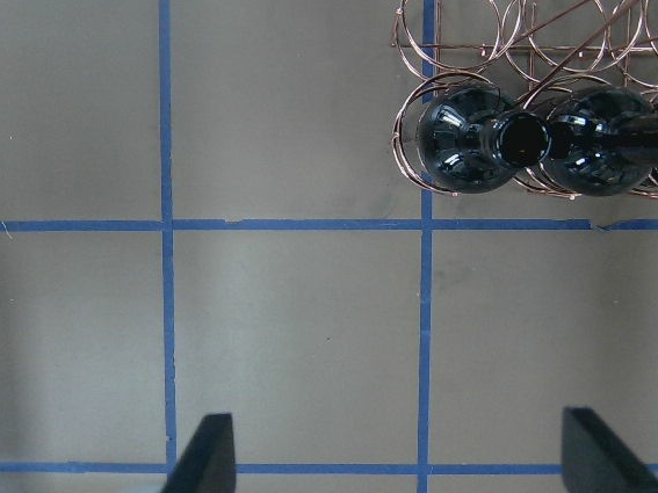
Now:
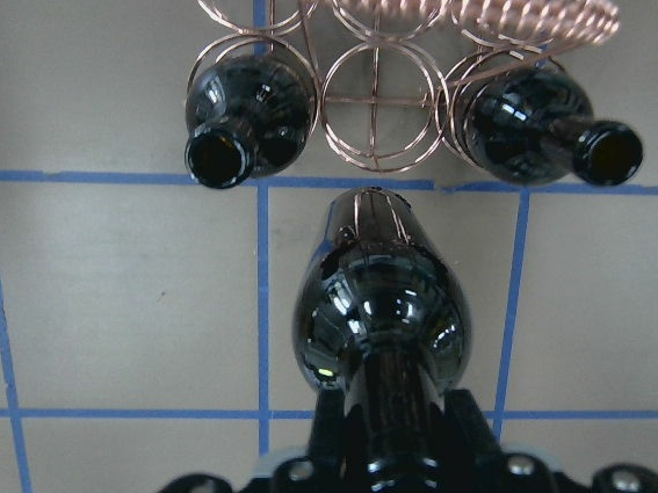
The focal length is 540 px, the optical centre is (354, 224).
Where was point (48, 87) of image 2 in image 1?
[236, 144]
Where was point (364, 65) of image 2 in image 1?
hidden
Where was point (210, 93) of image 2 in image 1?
[445, 118]
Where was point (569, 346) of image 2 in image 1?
out of view
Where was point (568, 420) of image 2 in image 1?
out of view
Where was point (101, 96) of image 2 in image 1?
[283, 151]
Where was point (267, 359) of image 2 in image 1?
[427, 406]
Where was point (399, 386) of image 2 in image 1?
moved
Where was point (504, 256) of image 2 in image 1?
out of view
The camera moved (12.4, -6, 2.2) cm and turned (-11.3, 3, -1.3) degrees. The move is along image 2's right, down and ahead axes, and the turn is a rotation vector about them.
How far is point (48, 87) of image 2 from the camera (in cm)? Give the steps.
Match in image 1: (236, 144)
Lens distortion: small
Corrected for the turn = (236, 144) rotated by (11.3, -3, 1.3) degrees = (202, 25)
Parallax in x = 202 - 48 = 154 px
Pixels from centre = 202 - 354 = -152 px
Depth = (focal length × move right - pixels from centre × move ahead) / parallax = (540 × 12.4 - (-152) × 2.2) / 154 = (6696 - (-334.4)) / 154 = 7030.4 / 154 = 45.7 cm
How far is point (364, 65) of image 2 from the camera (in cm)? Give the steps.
Match in image 1: hidden, so can't triangulate
Estimated depth ≈ 45.4 cm
